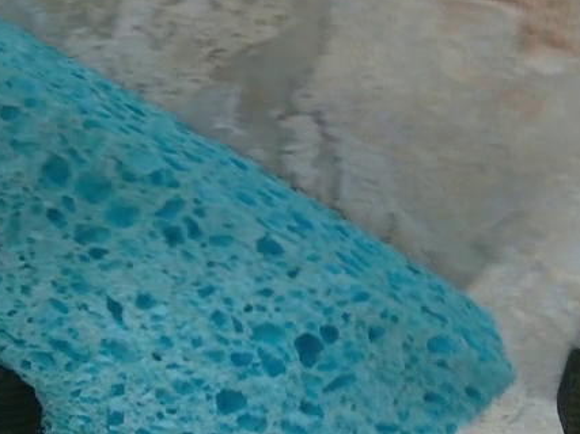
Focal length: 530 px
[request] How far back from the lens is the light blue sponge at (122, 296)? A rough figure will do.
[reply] 3 inches
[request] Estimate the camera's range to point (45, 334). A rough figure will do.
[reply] 3 inches
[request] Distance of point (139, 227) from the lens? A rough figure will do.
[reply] 3 inches
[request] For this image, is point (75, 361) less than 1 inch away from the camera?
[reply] no
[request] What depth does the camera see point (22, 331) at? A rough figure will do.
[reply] 3 inches
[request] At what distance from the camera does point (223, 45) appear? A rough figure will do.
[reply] 3 inches
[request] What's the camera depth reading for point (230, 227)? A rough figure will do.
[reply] 3 inches
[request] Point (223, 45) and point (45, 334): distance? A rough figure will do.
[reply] 2 inches
